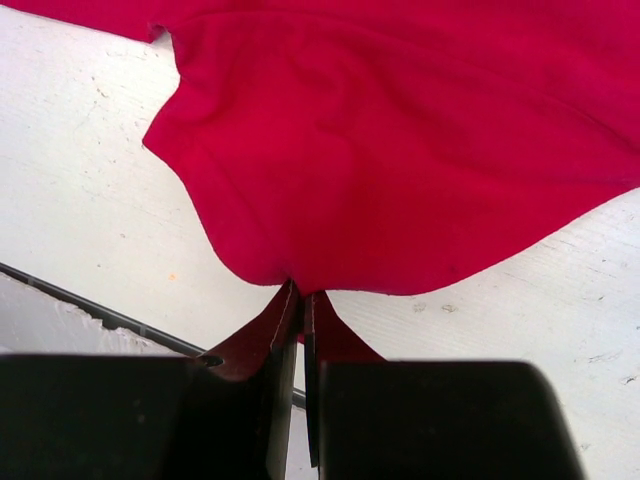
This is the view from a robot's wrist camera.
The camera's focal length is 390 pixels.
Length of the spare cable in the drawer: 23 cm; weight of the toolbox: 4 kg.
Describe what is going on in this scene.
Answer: A dark gripper is at the edge of a piece of red fabric, which seems to be pinched between its tips. The fabric is spread over a pale, marked surface, and a thin dark strip runs along the lower left.
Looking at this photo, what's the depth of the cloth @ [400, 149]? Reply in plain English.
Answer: Around 171mm.
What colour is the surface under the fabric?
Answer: The surface is white or off-white.
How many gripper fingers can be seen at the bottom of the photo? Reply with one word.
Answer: Two
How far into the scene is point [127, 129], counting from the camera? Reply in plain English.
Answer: 213mm or so.
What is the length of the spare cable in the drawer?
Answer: 23 cm
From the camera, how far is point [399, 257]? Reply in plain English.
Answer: It's 190mm away.
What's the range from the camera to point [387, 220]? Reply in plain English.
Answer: Around 184mm.
